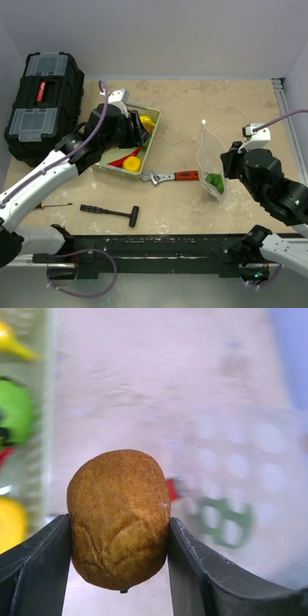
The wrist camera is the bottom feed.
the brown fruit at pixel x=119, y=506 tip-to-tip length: 6.4 cm
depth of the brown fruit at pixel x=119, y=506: 12.5 cm
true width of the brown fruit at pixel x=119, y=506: 4.5 cm
